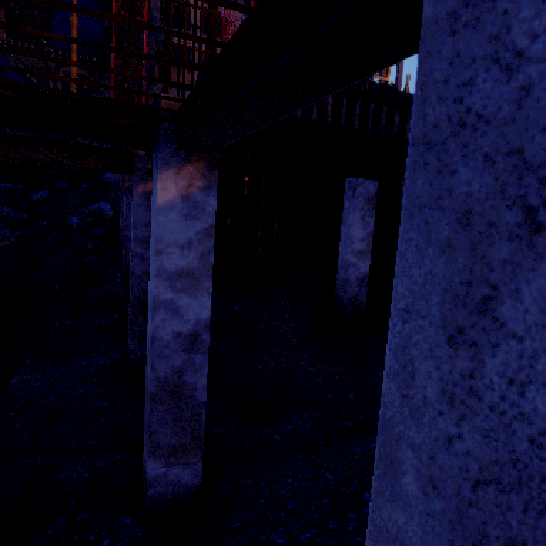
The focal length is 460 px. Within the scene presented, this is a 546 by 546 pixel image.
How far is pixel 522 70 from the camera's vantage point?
1.70ft

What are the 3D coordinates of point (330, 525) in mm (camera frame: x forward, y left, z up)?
(4400, -578, -2502)

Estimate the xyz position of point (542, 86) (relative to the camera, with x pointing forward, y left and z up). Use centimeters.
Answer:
(49, -31, 21)

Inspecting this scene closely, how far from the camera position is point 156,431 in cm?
520

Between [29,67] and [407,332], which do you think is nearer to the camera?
[407,332]

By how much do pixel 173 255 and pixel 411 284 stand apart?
4.47 meters

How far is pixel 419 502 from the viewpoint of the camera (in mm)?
671

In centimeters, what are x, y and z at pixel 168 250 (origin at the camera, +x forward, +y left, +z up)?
(498, 106, 23)

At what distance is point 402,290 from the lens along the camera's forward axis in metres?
0.73

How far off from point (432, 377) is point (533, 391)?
0.59 ft

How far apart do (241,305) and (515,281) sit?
12267mm

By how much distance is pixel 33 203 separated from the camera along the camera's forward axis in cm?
3359

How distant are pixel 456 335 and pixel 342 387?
9379mm

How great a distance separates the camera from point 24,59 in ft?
144

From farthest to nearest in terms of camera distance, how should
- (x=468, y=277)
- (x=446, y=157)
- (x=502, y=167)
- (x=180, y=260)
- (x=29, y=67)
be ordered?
(x=29, y=67), (x=180, y=260), (x=446, y=157), (x=468, y=277), (x=502, y=167)

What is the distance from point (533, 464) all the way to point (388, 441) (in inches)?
12.0

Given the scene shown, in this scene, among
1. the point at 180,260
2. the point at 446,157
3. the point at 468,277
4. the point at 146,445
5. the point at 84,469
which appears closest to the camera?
the point at 468,277

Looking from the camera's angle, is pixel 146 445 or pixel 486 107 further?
pixel 146 445

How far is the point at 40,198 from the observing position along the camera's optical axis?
1324 inches

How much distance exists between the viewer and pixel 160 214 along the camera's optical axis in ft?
16.1

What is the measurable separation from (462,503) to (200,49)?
16.6 ft

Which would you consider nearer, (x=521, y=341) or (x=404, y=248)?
(x=521, y=341)

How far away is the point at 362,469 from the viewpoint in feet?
18.9
